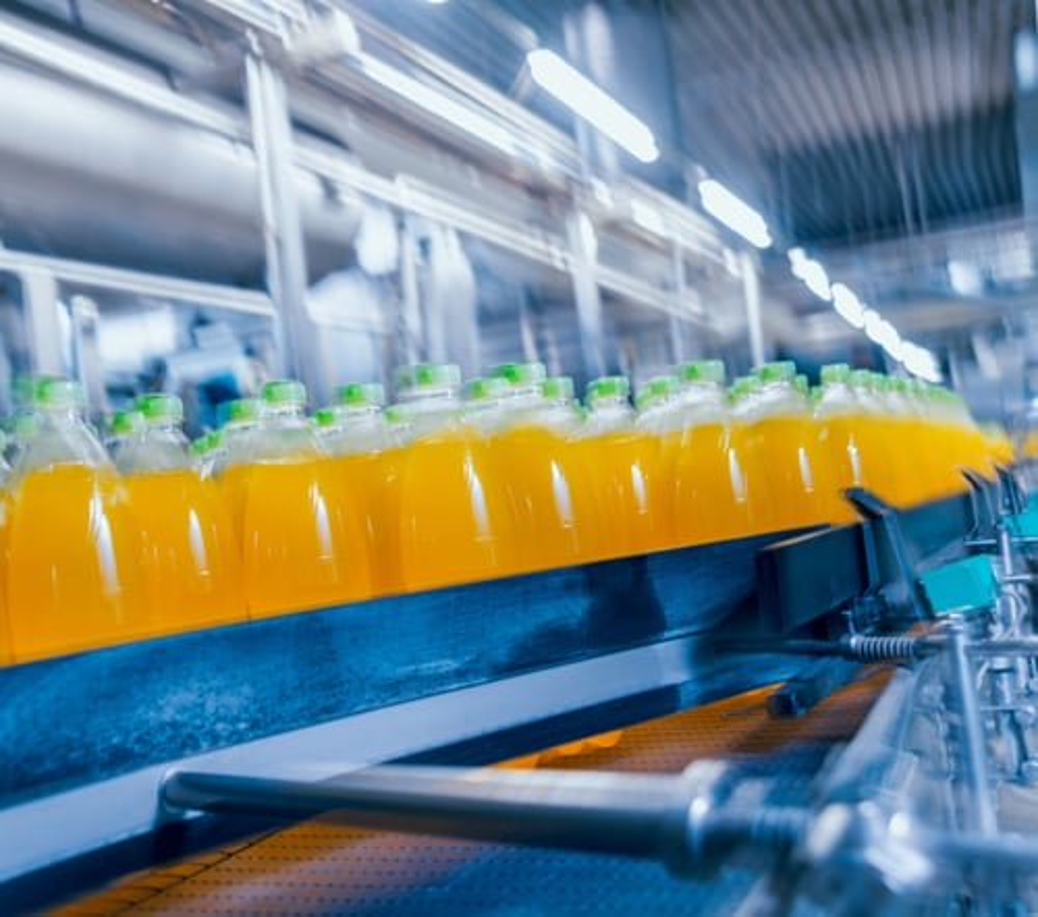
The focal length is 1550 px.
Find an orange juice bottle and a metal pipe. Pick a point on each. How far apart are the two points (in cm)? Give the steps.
Orange juice bottle: pixel (86, 546), depth: about 86.9 cm
Metal pipe: pixel (515, 806), depth: about 67.3 cm
Difference in the image plane: about 26.2 cm
Depth difference = 86.9 - 67.3 = 19.6 cm
Distance = sqrt(difference in the image plane^2 + depth difference^2) = sqrt(26.2^2 + 19.6^2) = 32.7 cm
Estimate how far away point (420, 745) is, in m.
0.89
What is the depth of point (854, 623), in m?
1.11
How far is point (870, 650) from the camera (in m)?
1.04
